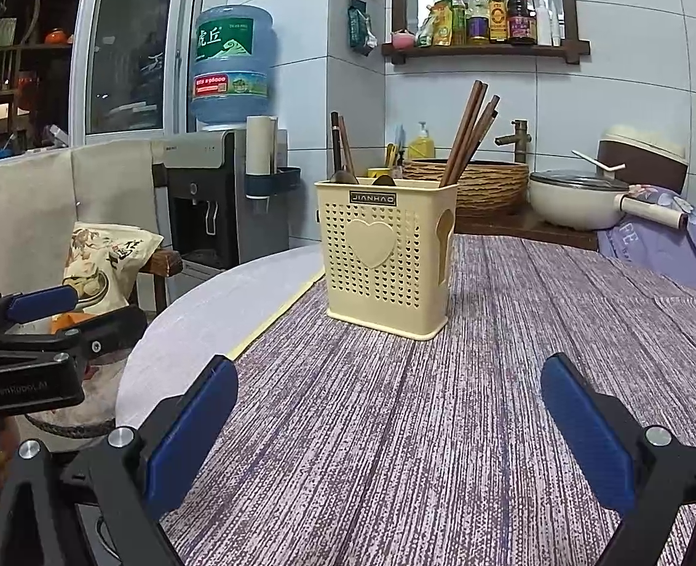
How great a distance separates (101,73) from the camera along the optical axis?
0.90 m

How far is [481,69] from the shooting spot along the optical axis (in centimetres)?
114.9

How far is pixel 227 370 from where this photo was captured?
102 millimetres

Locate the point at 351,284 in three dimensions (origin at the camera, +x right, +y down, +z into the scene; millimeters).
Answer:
(4, 2, 416)

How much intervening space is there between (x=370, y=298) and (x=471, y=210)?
0.66 meters

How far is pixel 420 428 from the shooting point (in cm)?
26.2

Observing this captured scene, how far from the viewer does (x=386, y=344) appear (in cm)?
37.9

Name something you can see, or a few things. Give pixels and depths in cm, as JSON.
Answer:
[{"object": "woven basket", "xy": [487, 186], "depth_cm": 91.5}, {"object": "lidded pot", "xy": [579, 204], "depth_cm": 76.1}]

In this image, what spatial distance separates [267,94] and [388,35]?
21.75 inches

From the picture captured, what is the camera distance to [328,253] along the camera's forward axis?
418 millimetres

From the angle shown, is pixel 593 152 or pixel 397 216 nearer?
pixel 397 216

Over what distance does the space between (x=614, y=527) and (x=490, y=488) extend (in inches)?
3.34

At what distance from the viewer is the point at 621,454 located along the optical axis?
60 mm

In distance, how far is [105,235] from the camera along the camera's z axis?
661 mm

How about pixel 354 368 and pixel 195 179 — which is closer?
pixel 354 368

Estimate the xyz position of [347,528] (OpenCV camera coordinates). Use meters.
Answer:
(-0.004, 0.140, 0.183)

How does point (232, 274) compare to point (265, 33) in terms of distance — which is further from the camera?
point (265, 33)

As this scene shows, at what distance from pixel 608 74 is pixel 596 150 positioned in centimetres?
28.5
